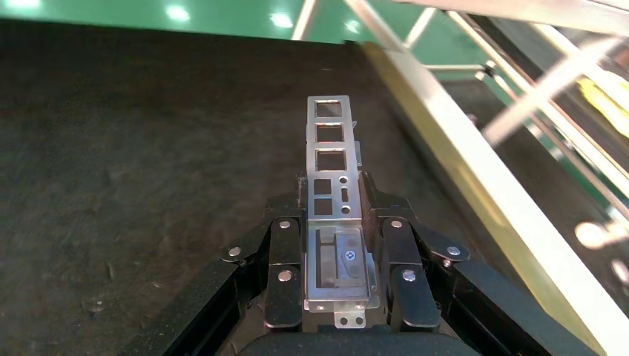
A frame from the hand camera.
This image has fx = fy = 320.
Tell me the distance between the spot at pixel (208, 132) and the spot at pixel (489, 328). Answer in centimeters. Round it.
24
I'd like to know which is nearer the camera: the spot at pixel (489, 328) or the spot at pixel (165, 149).
spot at pixel (489, 328)
For this image, determine the depth of the spot at pixel (339, 70). Answer in centimeters. Round it.
39
Does the spot at pixel (212, 152) fall at a range of less than 10 centimetres from the camera? Return a boolean.
False
Where along the depth axis is the spot at pixel (208, 132), counting from the camera? Answer in centimeters. Round it.
27
Estimate the distance that separates the spot at pixel (212, 72) and the spot at pixel (165, 149). Answer in centimeters. Round it.
10
